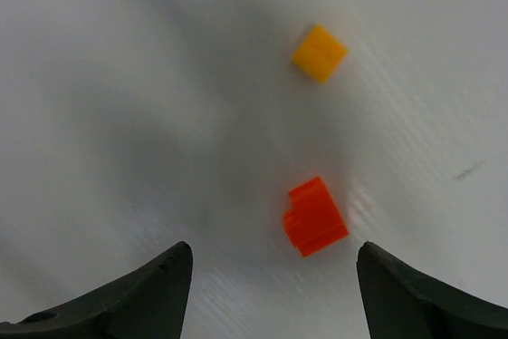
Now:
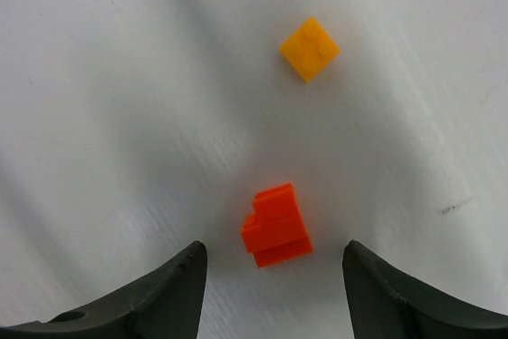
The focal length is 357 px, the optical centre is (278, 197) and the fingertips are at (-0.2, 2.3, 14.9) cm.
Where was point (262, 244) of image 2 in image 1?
[306, 237]
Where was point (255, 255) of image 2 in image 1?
[300, 247]
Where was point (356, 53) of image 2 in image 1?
[361, 50]
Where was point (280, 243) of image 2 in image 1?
[321, 234]
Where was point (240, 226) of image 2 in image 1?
[279, 223]
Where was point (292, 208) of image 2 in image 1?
[327, 202]
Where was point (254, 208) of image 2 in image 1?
[292, 206]
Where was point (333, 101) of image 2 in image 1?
[346, 96]
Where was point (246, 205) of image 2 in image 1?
[282, 203]
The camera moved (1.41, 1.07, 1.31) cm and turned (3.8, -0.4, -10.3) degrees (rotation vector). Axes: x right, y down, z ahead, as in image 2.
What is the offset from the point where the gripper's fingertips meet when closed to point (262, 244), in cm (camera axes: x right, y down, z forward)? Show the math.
In image 1: (306, 237)
Lens distortion: small
With the camera's turn undone = (306, 237) rotated by (-3.8, 0.4, 10.3) degrees = (299, 266)
Disparity in x = 299 - 262 = 37 px
Pixels from centre = 299 - 278 = 21 px
Depth = (focal length * move right - pixels from centre * move ahead) / disparity = (357 * 1.41 - 21 * 1.31) / 37 = (503.37 - 27.51) / 37 = 475.86 / 37 = 12.9 cm
Right of the camera = (x - centre x) * depth / focal length = (262 - 278) * 12.9 / 357 = -0.6 cm
Down from the camera = (y - centre y) * depth / focal length = (244 - 197) * 12.9 / 357 = 1.7 cm
Offset = (right, down, depth) - fingertips = (-0.6, 1.7, 12.9) - (-0.2, 2.3, 14.9) = (-0.4, -0.6, -2.0) cm
Between the fingers? no
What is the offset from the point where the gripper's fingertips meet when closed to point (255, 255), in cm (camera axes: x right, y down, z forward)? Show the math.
In image 1: (300, 247)
Lens distortion: small
With the camera's turn undone = (300, 247) rotated by (-3.8, 0.4, 10.3) degrees = (291, 275)
Disparity in x = 291 - 255 = 36 px
Pixels from centre = 291 - 278 = 13 px
Depth = (focal length * move right - pixels from centre * move ahead) / disparity = (357 * 1.41 - 13 * 1.31) / 36 = (503.37 - 17.03) / 36 = 486.34 / 36 = 13.5 cm
Right of the camera = (x - centre x) * depth / focal length = (255 - 278) * 13.5 / 357 = -0.9 cm
Down from the camera = (y - centre y) * depth / focal length = (255 - 197) * 13.5 / 357 = 2.2 cm
Offset = (right, down, depth) - fingertips = (-0.9, 2.2, 13.5) - (-0.2, 2.3, 14.9) = (-0.7, -0.1, -1.4) cm
Between the fingers? maybe
